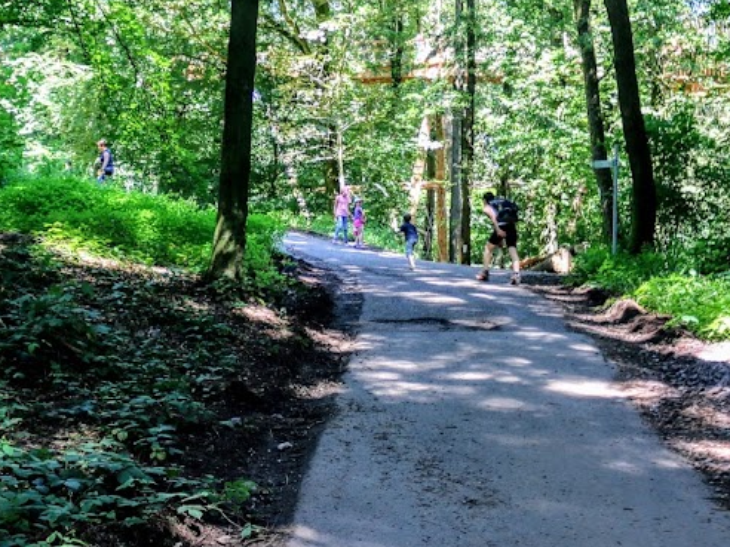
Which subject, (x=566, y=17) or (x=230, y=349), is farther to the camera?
(x=566, y=17)

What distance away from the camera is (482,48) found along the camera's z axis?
26.5 m

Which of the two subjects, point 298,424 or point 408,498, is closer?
point 408,498

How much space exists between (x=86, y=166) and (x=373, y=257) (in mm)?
12825

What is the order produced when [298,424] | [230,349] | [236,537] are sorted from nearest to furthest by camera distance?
[236,537], [298,424], [230,349]

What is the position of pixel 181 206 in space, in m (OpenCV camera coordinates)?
(-3.77, -1.37, 16.99)

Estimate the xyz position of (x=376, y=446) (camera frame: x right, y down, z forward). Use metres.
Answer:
(0.06, 1.37, 6.87)

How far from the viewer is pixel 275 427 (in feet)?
23.9

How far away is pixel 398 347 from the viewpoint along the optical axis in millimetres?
10402

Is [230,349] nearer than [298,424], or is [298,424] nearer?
[298,424]

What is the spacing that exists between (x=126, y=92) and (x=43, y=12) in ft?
5.09

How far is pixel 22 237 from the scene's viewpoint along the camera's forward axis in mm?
11878

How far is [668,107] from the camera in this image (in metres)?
20.7

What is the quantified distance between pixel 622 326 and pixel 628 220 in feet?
14.4

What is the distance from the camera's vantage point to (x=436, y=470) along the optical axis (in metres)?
6.41

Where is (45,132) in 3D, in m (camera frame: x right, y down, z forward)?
(-11.40, -5.02, 28.97)

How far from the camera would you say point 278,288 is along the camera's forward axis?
41.6 feet

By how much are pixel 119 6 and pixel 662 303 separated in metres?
8.33

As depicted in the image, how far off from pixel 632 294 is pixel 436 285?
11.5 ft

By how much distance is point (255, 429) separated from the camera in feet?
23.4

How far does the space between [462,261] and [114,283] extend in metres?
20.5

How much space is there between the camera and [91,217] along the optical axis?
1381cm

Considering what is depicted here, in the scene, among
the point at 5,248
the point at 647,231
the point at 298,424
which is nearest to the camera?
the point at 298,424
